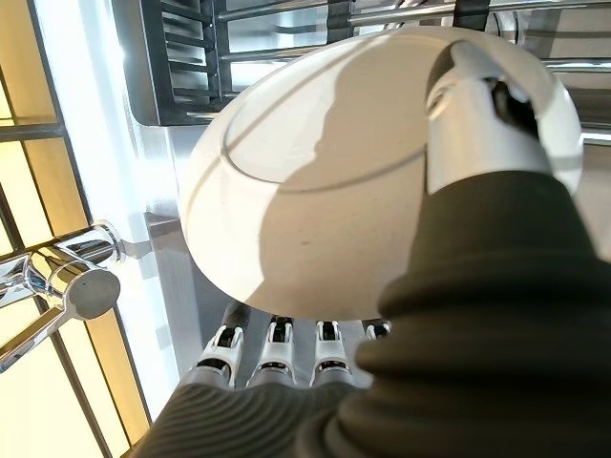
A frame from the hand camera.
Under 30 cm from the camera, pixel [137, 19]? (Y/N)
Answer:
Y
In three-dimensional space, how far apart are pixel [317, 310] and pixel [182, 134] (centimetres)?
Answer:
21.6 cm
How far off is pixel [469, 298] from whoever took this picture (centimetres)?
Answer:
Maybe 4.7 cm.
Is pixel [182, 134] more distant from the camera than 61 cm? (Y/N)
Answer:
N
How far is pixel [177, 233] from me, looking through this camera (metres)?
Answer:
Maybe 0.283 m.
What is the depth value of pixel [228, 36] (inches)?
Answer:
It's roughly 9.6 in from the lens.
